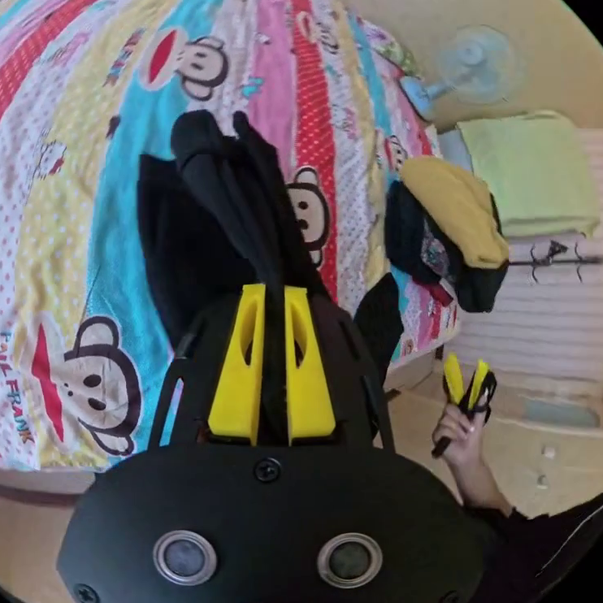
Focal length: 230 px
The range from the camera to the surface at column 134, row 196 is 24cm.
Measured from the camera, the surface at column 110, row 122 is 20cm away.
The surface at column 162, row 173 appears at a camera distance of 26cm.
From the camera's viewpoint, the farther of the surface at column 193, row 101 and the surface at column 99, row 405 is the surface at column 193, row 101.
